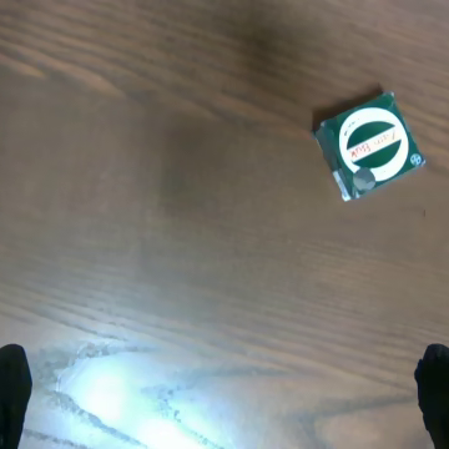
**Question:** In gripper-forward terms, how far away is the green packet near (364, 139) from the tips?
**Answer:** Around 23.3cm

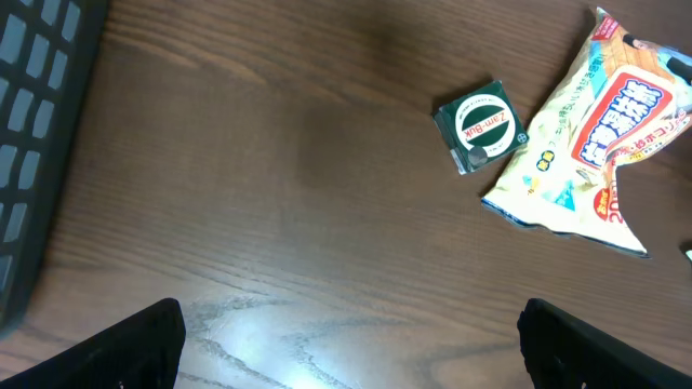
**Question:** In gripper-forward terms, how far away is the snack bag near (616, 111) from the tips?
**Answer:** Around 21.9cm

